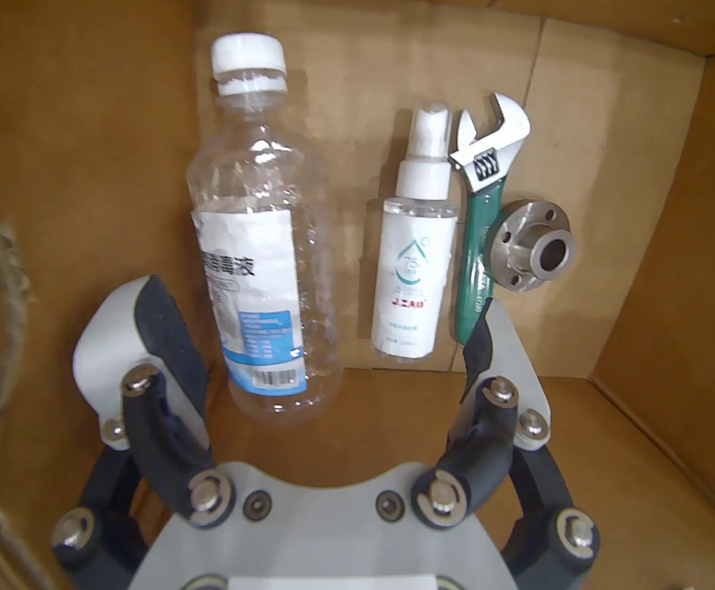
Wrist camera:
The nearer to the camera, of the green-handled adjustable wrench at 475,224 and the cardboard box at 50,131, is the cardboard box.
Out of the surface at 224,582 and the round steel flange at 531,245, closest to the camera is the surface at 224,582.
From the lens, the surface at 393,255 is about 18 centimeters away.
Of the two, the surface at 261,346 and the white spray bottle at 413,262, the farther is the white spray bottle at 413,262.
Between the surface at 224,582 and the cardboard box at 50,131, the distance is 11 centimeters.
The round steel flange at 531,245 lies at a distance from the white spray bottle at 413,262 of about 7 centimeters.
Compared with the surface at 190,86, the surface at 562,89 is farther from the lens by 3 centimeters.
